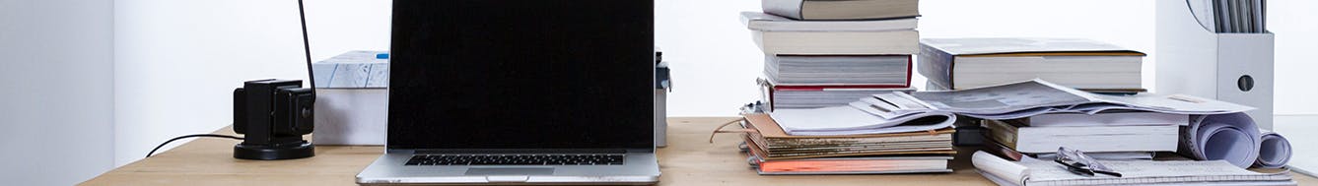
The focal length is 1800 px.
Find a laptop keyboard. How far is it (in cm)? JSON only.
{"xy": [517, 159], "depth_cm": 224.9}
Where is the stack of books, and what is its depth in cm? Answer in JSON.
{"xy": [1029, 62], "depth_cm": 242.1}
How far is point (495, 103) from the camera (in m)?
2.363
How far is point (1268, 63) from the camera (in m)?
2.438
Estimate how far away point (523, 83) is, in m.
2.374
